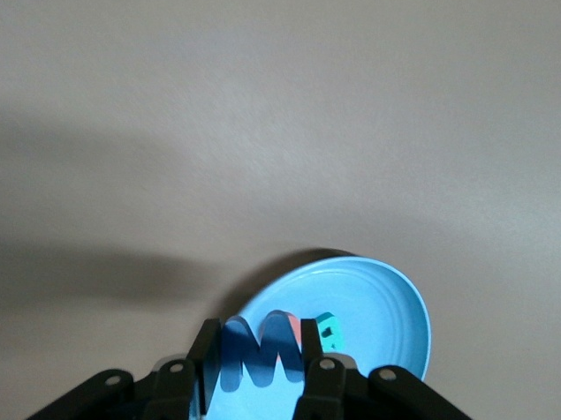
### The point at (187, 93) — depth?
Relative to the camera, the point at (187, 93) sits at a depth of 213 mm.

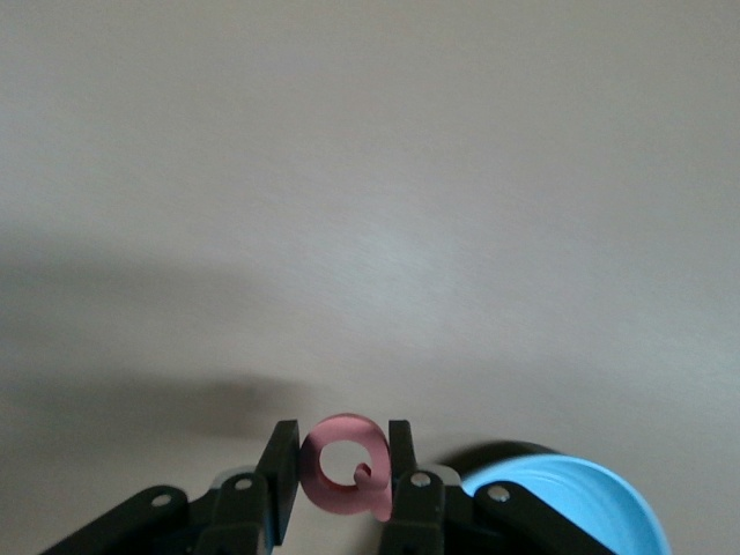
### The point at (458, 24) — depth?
Relative to the camera, the point at (458, 24) sits at a depth of 253 mm.

